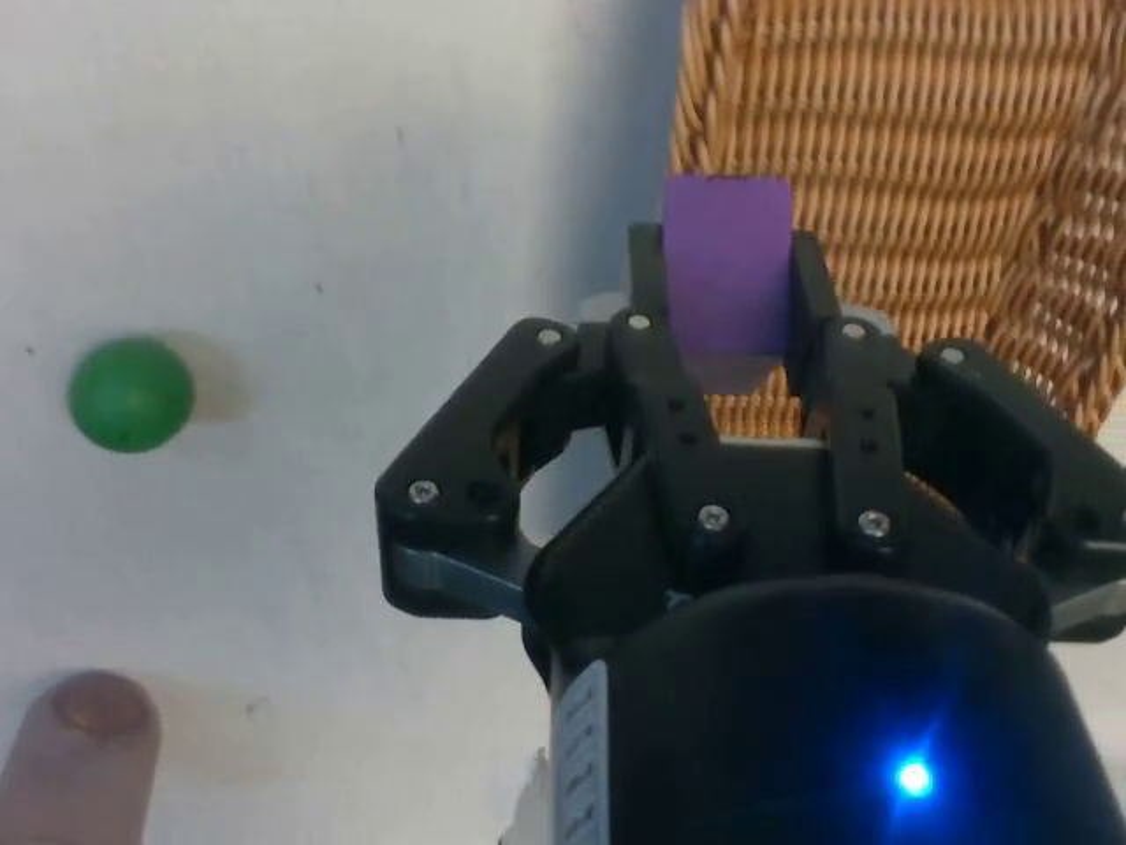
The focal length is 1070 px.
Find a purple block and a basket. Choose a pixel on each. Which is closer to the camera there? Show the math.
Purple block: at (722, 280), depth ≈ 21.2 cm
Basket: at (949, 157), depth ≈ 39.7 cm
Depths: 21.2 < 39.7
Answer: purple block
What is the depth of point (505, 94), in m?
0.376
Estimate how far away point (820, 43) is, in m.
0.365
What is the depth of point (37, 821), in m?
0.452
